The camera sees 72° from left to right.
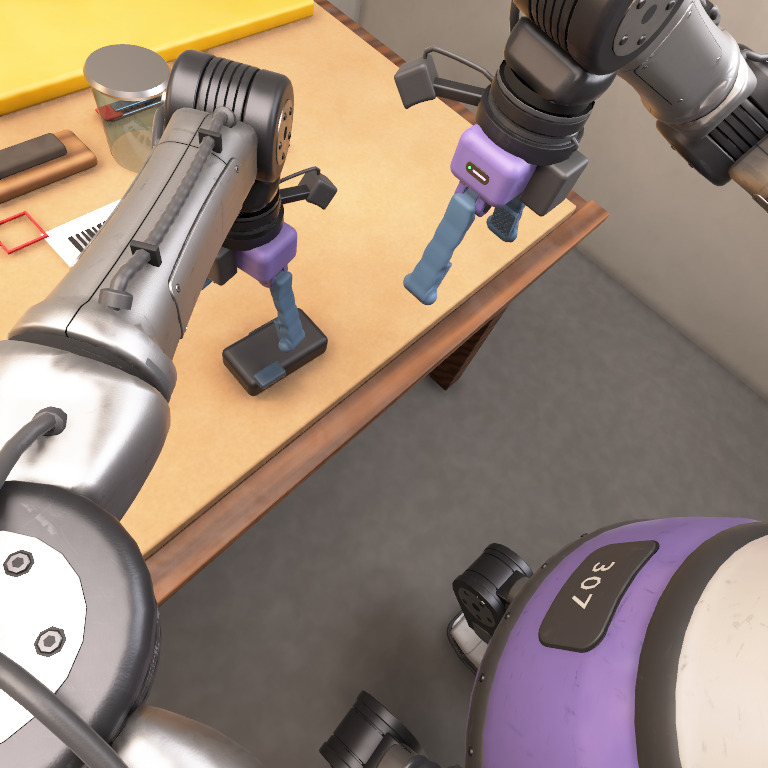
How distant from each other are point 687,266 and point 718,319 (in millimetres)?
214

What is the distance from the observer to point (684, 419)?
5.639ft

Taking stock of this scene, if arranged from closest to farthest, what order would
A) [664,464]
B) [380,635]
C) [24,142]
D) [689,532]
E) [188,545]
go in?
[689,532], [188,545], [24,142], [380,635], [664,464]

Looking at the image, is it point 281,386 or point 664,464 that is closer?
point 281,386

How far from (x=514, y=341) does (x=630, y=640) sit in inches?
56.25

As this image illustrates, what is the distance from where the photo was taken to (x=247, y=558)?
1252 millimetres

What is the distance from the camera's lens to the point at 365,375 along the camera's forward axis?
690 mm

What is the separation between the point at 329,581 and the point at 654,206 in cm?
152.7

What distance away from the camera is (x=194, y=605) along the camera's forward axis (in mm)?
1184

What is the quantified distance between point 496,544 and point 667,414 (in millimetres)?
998

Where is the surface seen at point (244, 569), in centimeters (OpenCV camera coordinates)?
(-32.8, 43.7, 124.0)

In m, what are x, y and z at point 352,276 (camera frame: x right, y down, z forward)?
(-0.046, -0.156, 0.762)

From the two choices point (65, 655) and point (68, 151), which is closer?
point (65, 655)

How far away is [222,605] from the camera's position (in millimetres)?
1195

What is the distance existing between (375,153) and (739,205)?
1.245 m

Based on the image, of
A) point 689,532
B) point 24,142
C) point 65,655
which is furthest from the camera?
point 24,142

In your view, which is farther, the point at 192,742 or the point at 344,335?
the point at 344,335

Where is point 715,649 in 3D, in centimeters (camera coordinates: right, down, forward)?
(19.4, 15.5, 30.8)

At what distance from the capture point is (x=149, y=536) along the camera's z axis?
0.545 metres

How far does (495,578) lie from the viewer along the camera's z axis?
976 mm

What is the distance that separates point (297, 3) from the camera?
3.320ft

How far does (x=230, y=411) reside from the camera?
0.628 meters

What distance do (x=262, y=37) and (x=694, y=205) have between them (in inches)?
53.29
